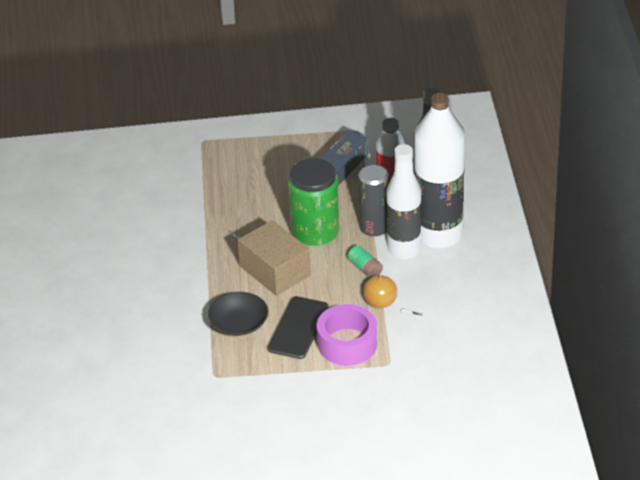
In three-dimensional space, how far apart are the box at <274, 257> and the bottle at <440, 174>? 0.33 metres
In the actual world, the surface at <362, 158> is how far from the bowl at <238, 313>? 0.47 metres
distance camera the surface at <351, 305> 4.04 metres
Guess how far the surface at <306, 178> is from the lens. 4.15 metres
